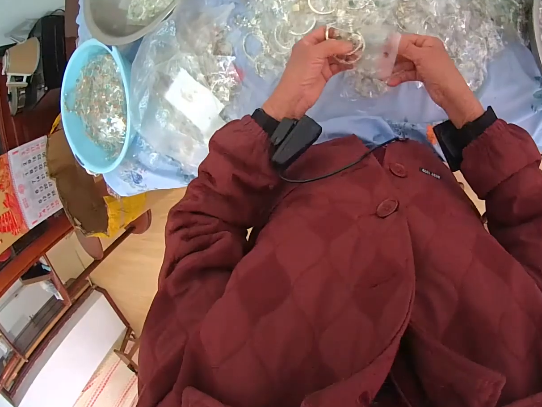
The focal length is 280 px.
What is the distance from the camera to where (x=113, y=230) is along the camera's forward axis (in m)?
1.063

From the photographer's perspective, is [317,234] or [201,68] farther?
[201,68]

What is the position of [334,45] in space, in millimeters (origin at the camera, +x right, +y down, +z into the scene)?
(72, -199, 298)

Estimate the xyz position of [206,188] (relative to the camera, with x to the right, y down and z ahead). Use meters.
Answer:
(-0.082, -0.017, 0.337)

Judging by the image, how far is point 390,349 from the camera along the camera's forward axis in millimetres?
107

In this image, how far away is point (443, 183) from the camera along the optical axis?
11.22 inches

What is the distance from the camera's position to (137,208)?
3.672 feet

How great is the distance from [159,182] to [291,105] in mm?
487

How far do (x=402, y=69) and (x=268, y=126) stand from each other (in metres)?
0.198

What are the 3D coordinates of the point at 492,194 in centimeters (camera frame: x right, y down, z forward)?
(24.6, -0.4, 23.5)

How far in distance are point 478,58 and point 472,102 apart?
210 millimetres

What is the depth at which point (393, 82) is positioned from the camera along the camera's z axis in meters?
0.319

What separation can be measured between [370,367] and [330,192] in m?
0.204

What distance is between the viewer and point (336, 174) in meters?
0.305

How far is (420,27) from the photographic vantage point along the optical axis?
0.327 meters

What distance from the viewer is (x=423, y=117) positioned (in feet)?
1.422

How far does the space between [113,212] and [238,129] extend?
2.966ft

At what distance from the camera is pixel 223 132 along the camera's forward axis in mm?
331

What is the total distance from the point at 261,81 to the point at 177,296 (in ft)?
1.339
